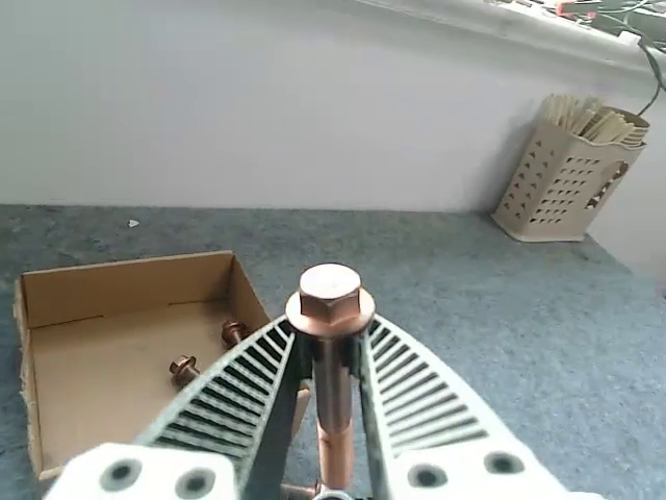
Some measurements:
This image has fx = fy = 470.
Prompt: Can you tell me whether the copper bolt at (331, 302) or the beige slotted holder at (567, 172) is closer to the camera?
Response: copper bolt

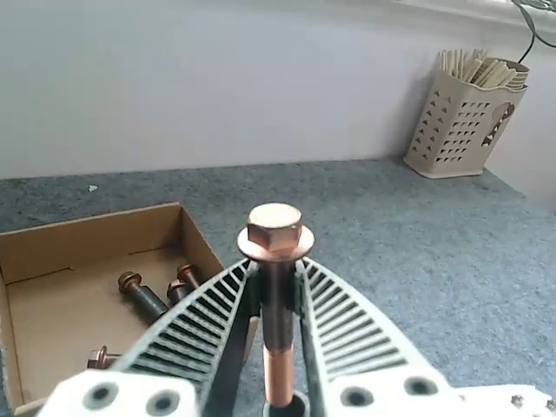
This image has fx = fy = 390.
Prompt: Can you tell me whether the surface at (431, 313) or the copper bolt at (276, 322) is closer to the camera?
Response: copper bolt at (276, 322)

